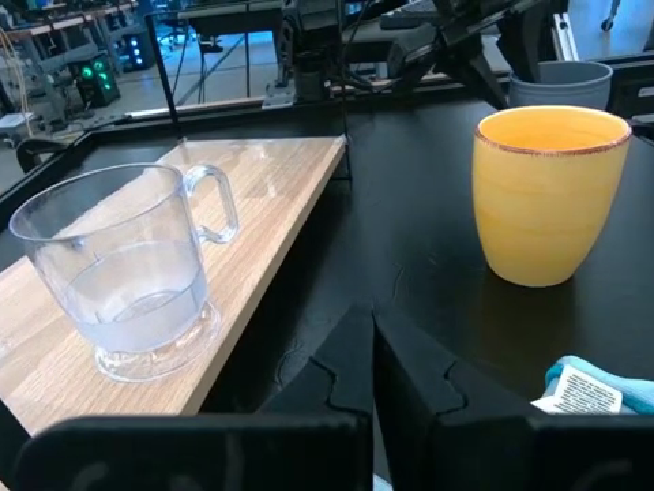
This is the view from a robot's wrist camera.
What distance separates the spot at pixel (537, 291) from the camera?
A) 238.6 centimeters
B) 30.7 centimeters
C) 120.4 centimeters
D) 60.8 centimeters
B) 30.7 centimeters
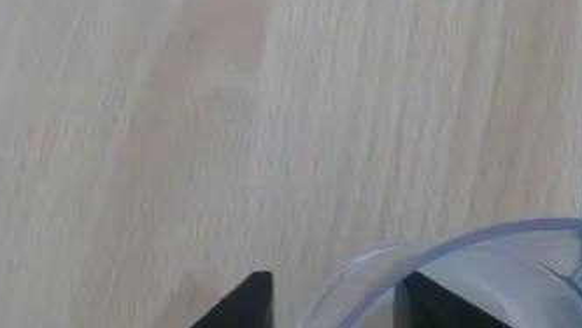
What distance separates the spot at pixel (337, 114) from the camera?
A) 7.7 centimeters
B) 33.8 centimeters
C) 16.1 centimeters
C) 16.1 centimeters
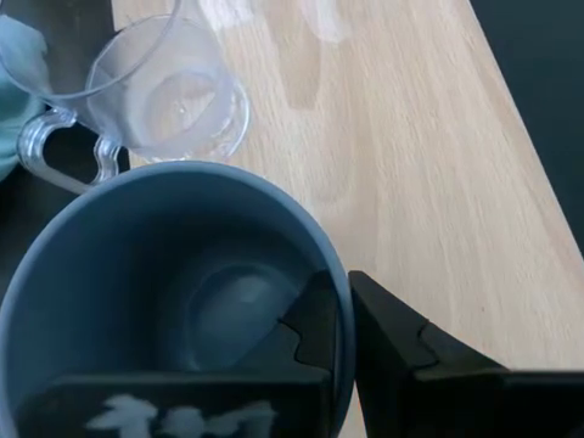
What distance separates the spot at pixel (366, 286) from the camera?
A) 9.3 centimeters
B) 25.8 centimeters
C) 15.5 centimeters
A) 9.3 centimeters
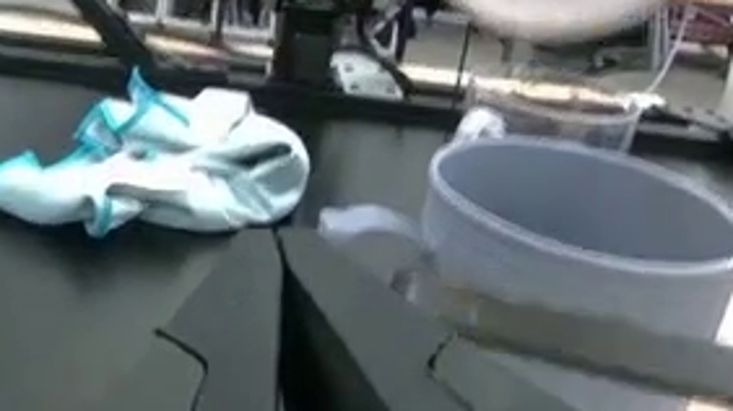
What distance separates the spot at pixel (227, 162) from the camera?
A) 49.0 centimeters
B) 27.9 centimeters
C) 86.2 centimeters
A) 49.0 centimeters
